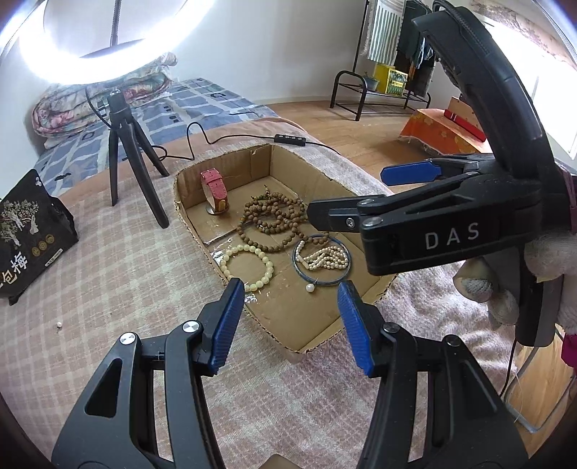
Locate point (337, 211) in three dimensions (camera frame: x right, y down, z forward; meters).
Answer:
(0.025, -0.008, 0.110)

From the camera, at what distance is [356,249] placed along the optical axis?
27.1 cm

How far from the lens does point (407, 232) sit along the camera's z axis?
0.210 ft

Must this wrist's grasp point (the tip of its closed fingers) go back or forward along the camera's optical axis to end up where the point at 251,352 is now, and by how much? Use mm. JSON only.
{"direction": "forward", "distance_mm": 54}

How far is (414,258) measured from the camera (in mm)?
66

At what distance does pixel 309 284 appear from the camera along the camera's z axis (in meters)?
0.227

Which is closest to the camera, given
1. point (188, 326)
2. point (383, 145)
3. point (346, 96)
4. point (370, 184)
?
point (188, 326)

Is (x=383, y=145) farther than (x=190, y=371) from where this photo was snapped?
Yes

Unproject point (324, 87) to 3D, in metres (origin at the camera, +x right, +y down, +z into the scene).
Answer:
(0.335, -1.342, 1.805)

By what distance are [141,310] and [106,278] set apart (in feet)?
0.248

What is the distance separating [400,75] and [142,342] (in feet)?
7.882

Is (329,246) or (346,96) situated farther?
(346,96)

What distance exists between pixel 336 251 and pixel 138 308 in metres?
0.245

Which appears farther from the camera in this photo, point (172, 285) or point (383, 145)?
point (383, 145)

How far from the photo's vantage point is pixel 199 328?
0.075 metres

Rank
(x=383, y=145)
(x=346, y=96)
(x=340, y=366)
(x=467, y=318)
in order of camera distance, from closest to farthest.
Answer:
(x=340, y=366)
(x=467, y=318)
(x=383, y=145)
(x=346, y=96)

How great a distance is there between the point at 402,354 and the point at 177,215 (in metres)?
0.316

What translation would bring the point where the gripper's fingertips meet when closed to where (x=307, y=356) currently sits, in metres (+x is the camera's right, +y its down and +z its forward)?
(0.018, 0.089, 0.057)

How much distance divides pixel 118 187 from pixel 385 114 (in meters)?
2.316

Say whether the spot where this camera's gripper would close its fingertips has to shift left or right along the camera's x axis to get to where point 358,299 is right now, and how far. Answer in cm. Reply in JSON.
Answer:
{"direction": "right", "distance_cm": 3.3}

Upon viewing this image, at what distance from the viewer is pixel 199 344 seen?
0.071m

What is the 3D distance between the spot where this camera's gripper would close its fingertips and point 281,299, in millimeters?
98

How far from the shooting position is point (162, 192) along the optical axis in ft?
1.070

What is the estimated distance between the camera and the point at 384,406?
42mm

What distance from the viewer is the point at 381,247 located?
0.221 ft

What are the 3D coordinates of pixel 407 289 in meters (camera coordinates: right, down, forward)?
(0.152, 0.080, 0.249)
